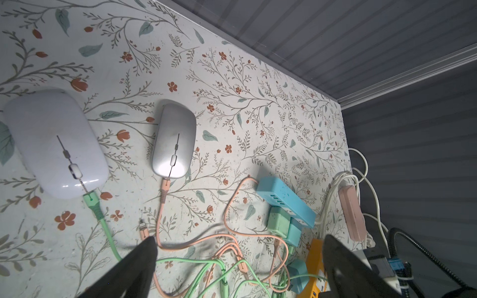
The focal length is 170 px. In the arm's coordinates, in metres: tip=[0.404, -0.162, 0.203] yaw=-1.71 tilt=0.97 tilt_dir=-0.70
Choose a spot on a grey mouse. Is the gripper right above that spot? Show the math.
Grey mouse: at (173, 150)
Where the gripper would land: (160, 221)
Gap right in the image ≈ 0.001 m
Gap up in the image ≈ 0.090 m
Image right, in the arm's axes = (cos(yaw), sin(yaw)) = (cos(-1.71), sin(-1.71)) = (-0.139, -0.990)
Image up, in the arm's axes = (-sin(yaw), cos(yaw)) = (0.990, -0.139)
Move = gap right × image right + gap up × image up = 0.001 × (-0.139, -0.990) + 0.090 × (0.990, -0.139) = (0.089, -0.013) m
Goal = tip + move = (0.404, -0.162) + (0.089, -0.013) = (0.493, -0.175) m
Length of the move = √(0.089² + (-0.013)²) = 0.090 m
Lined up (within 0.02 m)? 0.090 ≥ 0.02, so no
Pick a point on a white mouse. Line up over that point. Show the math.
White mouse: at (57, 144)
Where the gripper would land: (160, 221)
Gap right in the image ≈ -0.114 m
Gap up in the image ≈ 0.076 m
Image right, in the arm's axes = (cos(yaw), sin(yaw)) = (cos(-1.71), sin(-1.71)) = (-0.139, -0.990)
Image up, in the arm's axes = (-sin(yaw), cos(yaw)) = (0.990, -0.139)
Move = gap right × image right + gap up × image up = -0.114 × (-0.139, -0.990) + 0.076 × (0.990, -0.139) = (0.091, 0.102) m
Goal = tip + move = (0.404, -0.162) + (0.091, 0.102) = (0.495, -0.060) m
Length of the move = √(0.091² + 0.102²) = 0.137 m
Lined up to begin with (within 0.02 m)? 0.137 ≥ 0.02, so no
